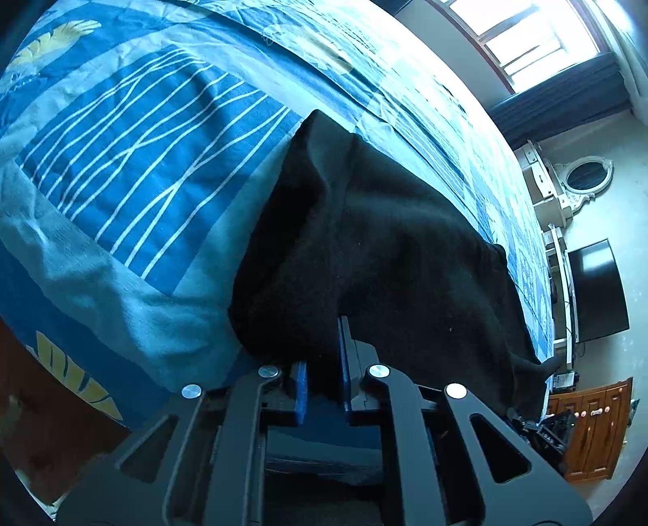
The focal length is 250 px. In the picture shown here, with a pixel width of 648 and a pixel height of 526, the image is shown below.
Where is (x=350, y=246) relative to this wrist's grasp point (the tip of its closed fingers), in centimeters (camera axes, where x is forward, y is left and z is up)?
(0.2, -1.4, 4.3)

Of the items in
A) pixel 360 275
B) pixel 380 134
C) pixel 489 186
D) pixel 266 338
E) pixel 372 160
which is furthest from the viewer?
pixel 489 186

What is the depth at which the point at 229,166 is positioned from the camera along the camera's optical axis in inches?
4.91

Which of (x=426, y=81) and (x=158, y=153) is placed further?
(x=426, y=81)

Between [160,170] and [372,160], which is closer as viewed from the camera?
[160,170]

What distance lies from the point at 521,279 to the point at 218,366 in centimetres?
56.3

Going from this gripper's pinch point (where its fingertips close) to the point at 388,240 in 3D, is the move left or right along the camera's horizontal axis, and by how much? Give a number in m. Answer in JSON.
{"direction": "right", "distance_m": 0.039}

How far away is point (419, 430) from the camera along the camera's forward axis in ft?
0.162

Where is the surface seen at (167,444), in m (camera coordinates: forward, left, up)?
(0.044, 0.043, -0.050)

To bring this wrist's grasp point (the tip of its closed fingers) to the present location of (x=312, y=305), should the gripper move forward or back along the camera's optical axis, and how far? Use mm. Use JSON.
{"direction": "back", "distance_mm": 36}

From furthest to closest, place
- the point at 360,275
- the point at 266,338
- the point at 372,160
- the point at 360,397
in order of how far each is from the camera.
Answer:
the point at 372,160
the point at 360,275
the point at 266,338
the point at 360,397

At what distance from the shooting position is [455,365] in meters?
0.171

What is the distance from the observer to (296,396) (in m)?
0.069

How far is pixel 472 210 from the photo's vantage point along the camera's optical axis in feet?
0.985

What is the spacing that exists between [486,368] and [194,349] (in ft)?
0.843

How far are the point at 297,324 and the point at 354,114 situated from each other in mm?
209

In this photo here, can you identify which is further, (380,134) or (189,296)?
(380,134)

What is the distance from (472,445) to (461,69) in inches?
124.92

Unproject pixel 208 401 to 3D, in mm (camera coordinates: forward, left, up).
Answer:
(63, 36, -44)

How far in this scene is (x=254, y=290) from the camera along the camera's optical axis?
4.13 inches

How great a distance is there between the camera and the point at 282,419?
63 millimetres

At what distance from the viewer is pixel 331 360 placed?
0.307ft

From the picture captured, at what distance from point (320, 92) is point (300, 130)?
3.32 inches

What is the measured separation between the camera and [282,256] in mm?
107

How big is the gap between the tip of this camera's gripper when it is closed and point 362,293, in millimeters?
28

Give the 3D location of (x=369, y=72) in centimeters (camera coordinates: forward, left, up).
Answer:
(27.4, -6.5, 26.8)

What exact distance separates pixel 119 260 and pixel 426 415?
130 mm
